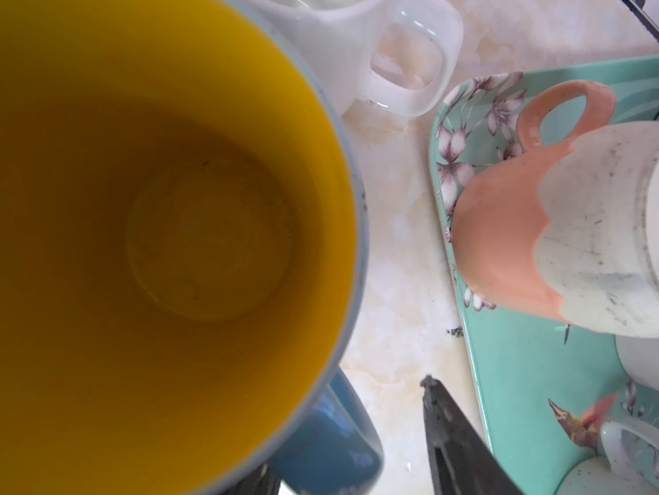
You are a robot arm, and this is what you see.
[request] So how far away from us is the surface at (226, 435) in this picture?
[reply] 0.067 m.
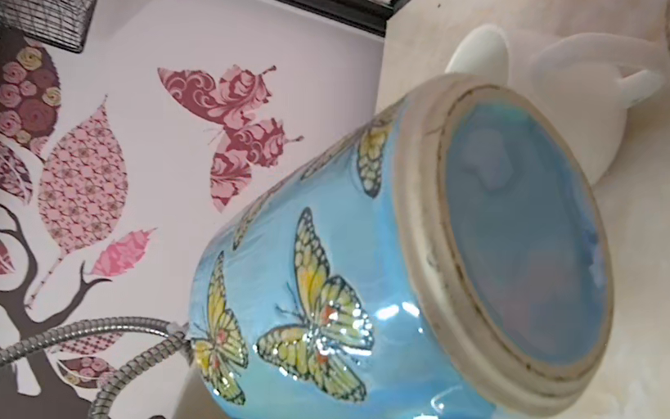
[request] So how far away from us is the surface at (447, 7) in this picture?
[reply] 0.565 m.
